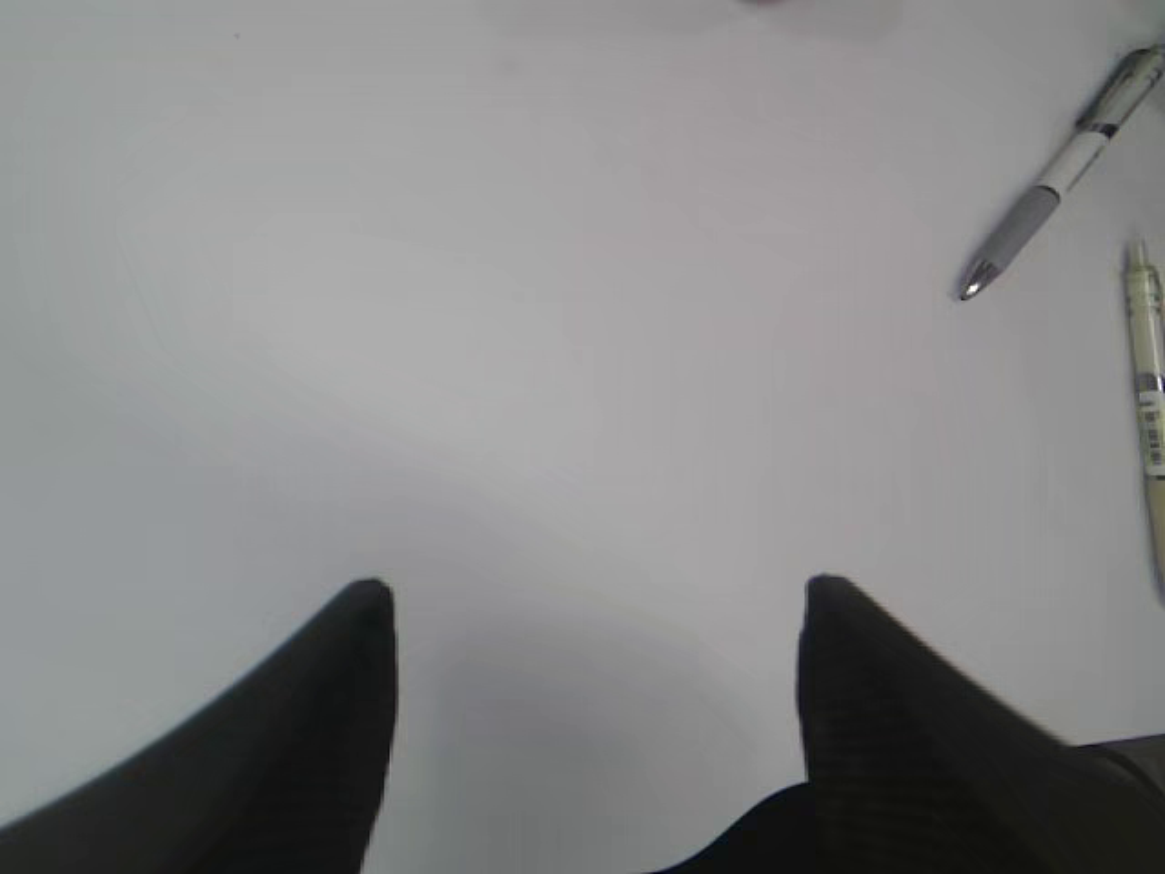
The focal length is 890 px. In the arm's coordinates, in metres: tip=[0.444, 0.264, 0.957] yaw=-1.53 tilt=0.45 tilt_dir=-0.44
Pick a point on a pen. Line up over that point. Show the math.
Pen: at (1142, 68)
Spot straight below the gripper: (474, 517)
Gap right in the picture ≈ 0.256 m
Gap up in the picture ≈ 0.171 m
Picture right, in the arm's axes = (cos(yaw), sin(yaw)) = (cos(-1.53), sin(-1.53)) = (0.041, -0.999)
Picture up, in the arm's axes = (-sin(yaw), cos(yaw)) = (0.999, 0.041)
Move = gap right * picture right + gap up * picture up = 0.256 * (0.041, -0.999) + 0.171 * (0.999, 0.041) = (0.181, -0.249) m
Target = tip + move = (0.444, 0.264) + (0.181, -0.249) = (0.625, 0.015) m
Distance to move = sqrt(0.181^2 + (-0.249)^2) = 0.308 m
Lined up before moving (within 0.02 m)? 0.308 >= 0.02, so no
